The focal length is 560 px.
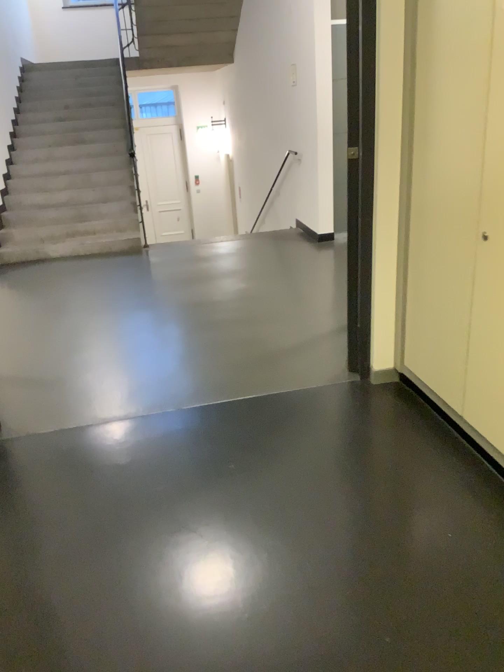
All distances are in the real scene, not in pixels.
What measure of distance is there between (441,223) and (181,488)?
1.53 metres

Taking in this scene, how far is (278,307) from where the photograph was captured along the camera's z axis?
4.27 m

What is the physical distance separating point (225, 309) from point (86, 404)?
60.0 inches

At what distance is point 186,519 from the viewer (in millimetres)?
2141

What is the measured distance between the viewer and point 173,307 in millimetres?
4469

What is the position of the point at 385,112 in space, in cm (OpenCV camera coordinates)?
(60, -96, 250)

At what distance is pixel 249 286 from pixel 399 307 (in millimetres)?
2103

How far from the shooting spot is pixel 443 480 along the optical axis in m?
2.23

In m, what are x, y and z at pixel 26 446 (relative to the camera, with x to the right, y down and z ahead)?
(-1.09, 0.57, 2.73)

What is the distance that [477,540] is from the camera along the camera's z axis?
1.92 metres

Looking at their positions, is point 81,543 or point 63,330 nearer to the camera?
point 81,543

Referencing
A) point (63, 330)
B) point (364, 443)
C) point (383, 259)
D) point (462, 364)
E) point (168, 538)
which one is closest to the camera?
point (168, 538)

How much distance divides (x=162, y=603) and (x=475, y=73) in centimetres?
204

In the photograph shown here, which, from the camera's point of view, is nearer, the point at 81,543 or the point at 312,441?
the point at 81,543

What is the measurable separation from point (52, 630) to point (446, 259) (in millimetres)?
1950

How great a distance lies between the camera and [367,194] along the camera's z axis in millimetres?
2670

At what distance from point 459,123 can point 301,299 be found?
95.2 inches

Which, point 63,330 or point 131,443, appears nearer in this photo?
point 131,443

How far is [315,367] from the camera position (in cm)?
328

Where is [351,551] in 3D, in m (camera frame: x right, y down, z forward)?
(0.35, 0.76, 1.92)

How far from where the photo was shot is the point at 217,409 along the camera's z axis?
2928 mm

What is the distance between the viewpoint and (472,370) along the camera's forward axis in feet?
7.34

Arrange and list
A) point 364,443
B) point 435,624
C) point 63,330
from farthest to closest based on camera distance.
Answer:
point 63,330
point 364,443
point 435,624
